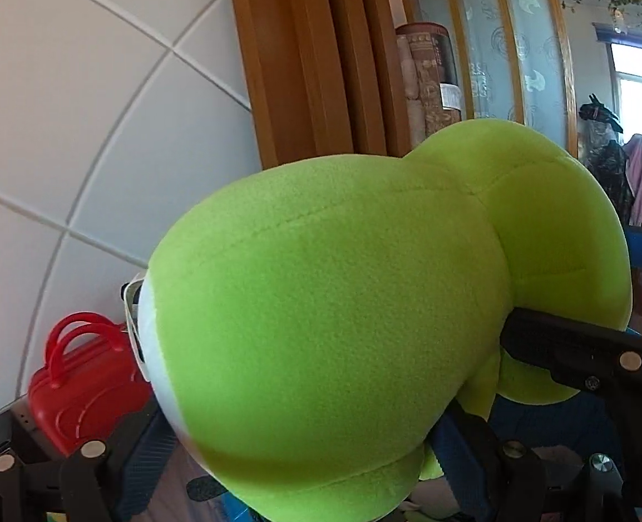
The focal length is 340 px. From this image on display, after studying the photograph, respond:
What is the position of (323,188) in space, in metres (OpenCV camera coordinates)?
(0.001, -0.018, 0.087)

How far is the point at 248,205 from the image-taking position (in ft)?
0.28

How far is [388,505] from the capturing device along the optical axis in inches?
3.45

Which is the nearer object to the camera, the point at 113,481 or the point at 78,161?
the point at 113,481

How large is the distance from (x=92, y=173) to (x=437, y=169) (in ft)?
2.06

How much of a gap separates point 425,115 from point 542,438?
1.03 metres

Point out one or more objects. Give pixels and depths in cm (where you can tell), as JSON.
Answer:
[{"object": "white tiled wall", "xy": [24, 106]}, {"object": "red toy suitcase", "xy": [85, 384], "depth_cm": 41.9}, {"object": "big green plush toy", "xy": [330, 334], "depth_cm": 7.6}]

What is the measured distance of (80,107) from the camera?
0.47 m

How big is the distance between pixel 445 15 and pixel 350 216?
1.50 meters

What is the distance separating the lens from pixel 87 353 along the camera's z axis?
0.46 meters

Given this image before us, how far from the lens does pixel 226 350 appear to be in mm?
74

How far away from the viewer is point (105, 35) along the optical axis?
0.45 meters

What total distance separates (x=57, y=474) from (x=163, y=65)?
0.73 metres

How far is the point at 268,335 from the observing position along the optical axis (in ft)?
0.24

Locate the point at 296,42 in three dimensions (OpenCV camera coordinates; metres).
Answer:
(-0.047, -0.490, 0.653)

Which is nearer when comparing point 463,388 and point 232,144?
point 463,388

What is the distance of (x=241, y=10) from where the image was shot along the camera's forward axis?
56.6 cm
